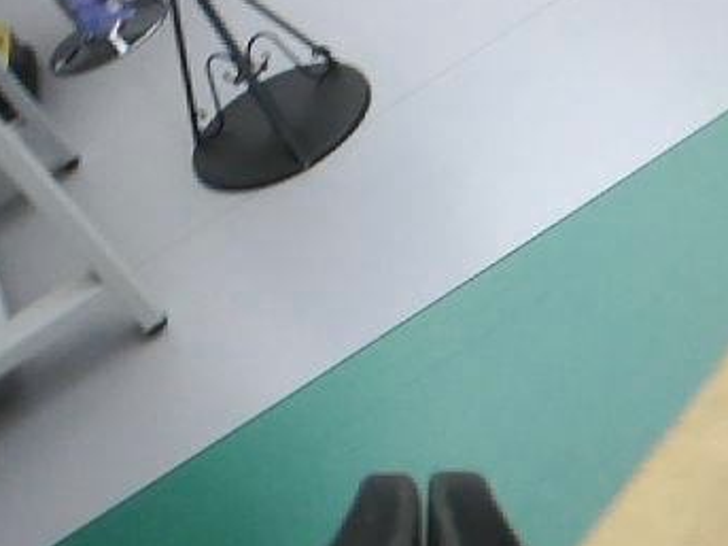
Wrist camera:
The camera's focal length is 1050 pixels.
**Next: point (648,430) or point (330,328), which is closer to the camera?**
point (648,430)

**i need the depth for point (561,141)
In metres, please.**
2.00m

**Estimate the real-world distance between point (330,328) and point (7,294). In metres, please.**
0.86m

**Tell me how far into the scene point (7,294) sits, measured from the camera. In metres, please.**
2.35m

**depth from camera for point (325,49)
In metres, please.**
2.51m

